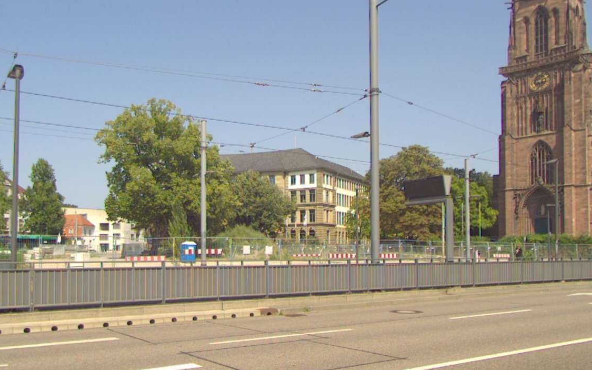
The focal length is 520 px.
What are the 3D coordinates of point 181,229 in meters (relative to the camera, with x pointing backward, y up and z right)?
(-54.39, -4.52, -12.27)

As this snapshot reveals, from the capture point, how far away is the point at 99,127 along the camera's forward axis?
212 ft

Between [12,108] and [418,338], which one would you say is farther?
[12,108]

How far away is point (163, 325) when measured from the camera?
9434 mm

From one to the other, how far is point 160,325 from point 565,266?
18.5 meters

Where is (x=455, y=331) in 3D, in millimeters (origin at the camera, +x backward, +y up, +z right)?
(-8955, -2365, 2617)

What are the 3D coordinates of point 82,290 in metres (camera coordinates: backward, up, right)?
(-10.05, -2.06, -4.38)

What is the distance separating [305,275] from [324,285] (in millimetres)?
742

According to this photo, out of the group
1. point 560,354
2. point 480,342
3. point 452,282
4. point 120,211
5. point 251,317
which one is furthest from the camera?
point 120,211

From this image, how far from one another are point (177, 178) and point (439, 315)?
2298 inches

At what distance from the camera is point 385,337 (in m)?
8.33

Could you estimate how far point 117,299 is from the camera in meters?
10.6

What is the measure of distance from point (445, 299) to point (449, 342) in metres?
7.77

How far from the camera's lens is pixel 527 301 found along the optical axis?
14.5m

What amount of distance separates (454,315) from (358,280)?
398cm

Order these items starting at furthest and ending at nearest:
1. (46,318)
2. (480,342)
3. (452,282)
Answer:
1. (452,282)
2. (46,318)
3. (480,342)

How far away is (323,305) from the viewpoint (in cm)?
1326

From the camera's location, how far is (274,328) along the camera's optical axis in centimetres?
931

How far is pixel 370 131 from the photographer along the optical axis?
16.1m

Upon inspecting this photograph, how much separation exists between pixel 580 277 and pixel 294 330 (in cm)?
1805

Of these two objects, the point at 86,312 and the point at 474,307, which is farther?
the point at 474,307

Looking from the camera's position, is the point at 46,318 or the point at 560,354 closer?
the point at 560,354

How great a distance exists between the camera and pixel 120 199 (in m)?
64.8
